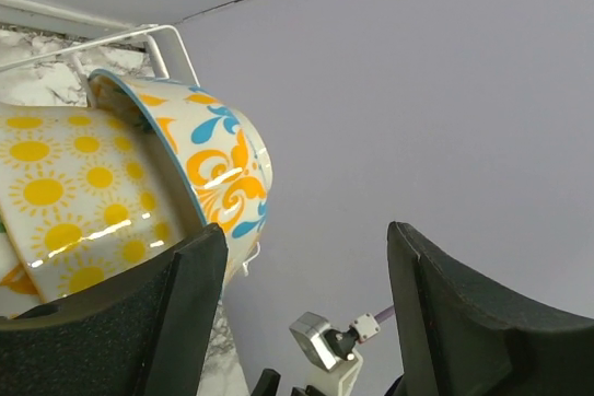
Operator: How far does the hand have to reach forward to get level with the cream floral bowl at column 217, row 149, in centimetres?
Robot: 4 cm
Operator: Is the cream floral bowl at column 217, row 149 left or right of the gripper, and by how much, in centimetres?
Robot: left 4 cm
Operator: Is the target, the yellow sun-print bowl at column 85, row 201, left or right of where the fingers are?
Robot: left
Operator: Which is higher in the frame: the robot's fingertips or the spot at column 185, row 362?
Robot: the robot's fingertips
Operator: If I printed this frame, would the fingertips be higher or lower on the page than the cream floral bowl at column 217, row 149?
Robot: lower
